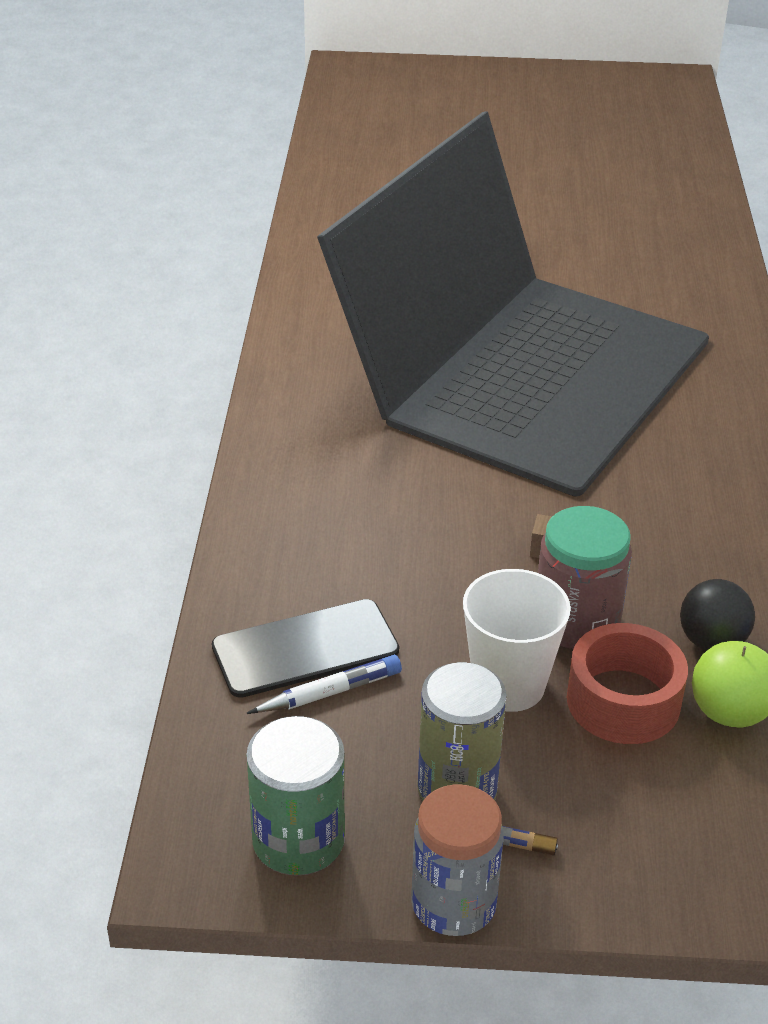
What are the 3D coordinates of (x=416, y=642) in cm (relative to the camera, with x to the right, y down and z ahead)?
(3.0, 12.0, 138.8)

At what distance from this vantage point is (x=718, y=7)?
2338 mm

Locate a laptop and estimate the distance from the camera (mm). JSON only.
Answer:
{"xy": [491, 325], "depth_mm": 1780}

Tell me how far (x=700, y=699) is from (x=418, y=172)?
2.275 ft

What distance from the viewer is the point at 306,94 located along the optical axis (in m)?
2.29

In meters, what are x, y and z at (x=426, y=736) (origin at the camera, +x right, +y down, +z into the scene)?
(0.033, 0.176, 1.187)

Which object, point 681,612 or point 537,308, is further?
point 537,308

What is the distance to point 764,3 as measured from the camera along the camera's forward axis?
4.27 m

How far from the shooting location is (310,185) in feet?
6.78

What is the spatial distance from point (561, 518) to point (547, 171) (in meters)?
0.90

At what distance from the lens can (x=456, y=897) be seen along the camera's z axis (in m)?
1.11

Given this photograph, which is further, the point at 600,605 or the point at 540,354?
the point at 540,354

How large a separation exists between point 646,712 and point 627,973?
8.78 inches

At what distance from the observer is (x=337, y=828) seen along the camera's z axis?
117.3cm

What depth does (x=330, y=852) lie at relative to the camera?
3.874ft

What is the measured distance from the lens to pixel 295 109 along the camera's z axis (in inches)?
151.83

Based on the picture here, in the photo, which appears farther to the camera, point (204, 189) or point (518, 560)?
point (204, 189)

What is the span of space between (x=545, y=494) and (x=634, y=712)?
34.4 cm
